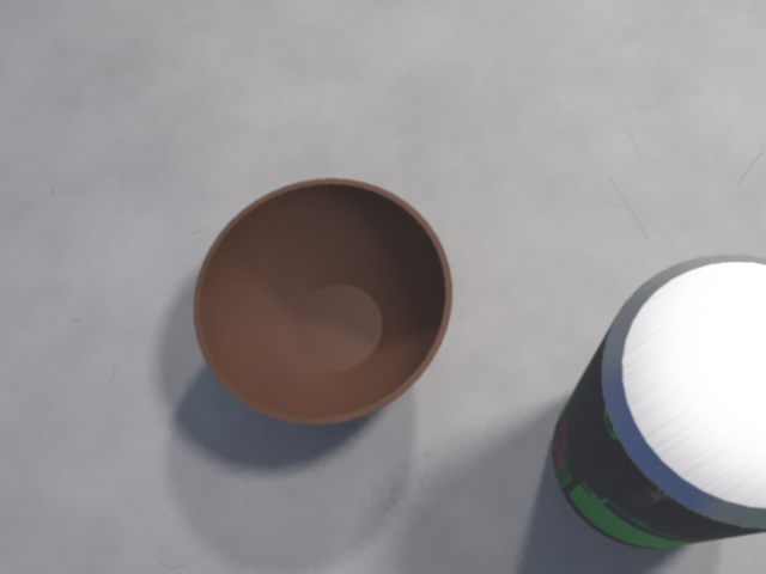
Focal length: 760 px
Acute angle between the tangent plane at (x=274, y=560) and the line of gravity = 90 degrees
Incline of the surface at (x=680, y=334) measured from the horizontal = 0 degrees
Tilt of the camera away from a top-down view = 22 degrees
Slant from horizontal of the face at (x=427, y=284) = 58 degrees
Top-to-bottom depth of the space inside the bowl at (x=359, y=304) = 3.9 cm
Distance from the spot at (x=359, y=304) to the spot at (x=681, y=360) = 16.2 cm
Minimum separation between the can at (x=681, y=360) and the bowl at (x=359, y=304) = 4.8 cm
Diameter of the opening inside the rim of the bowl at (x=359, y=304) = 9.2 cm
